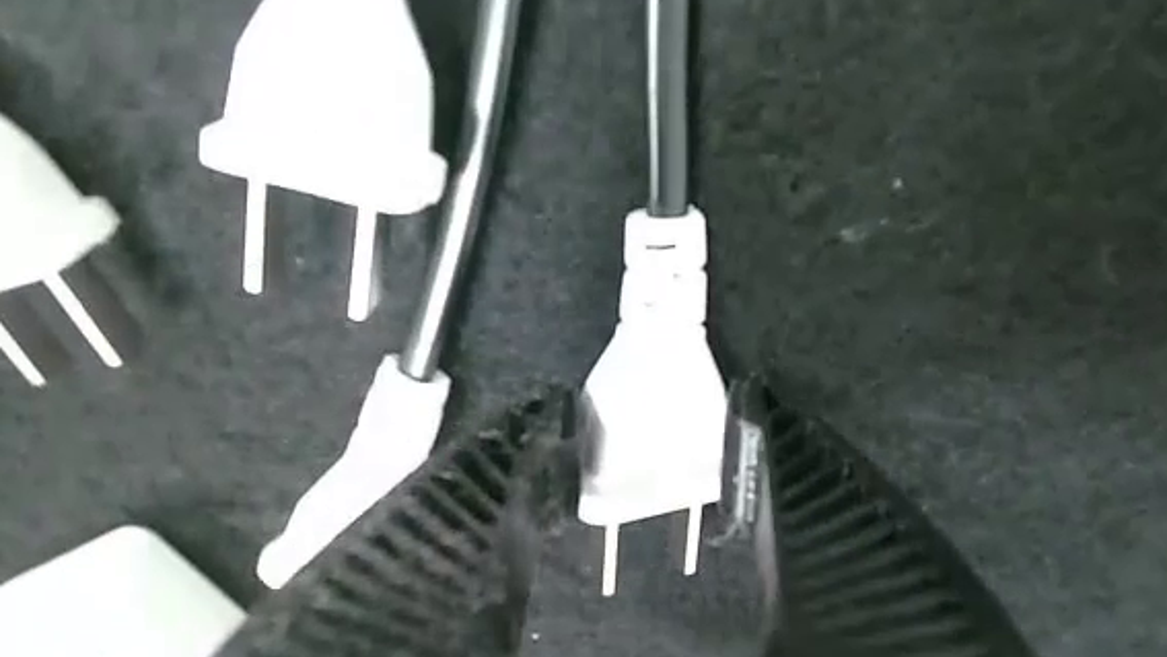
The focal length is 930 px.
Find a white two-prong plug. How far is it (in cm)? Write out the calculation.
Location: (655, 394)
Opposite edges: (586, 398), (724, 405)
Size in pixels = sqrt((724 - 586)^2 + (405 - 398)^2) = 138 px
True size: about 1.8 cm
Distance from the camera = focal length * true size / size in pixels = 930 * 1.8 / 138 = 12.1 cm
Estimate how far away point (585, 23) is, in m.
0.099
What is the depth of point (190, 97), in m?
0.106
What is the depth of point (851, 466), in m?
0.108
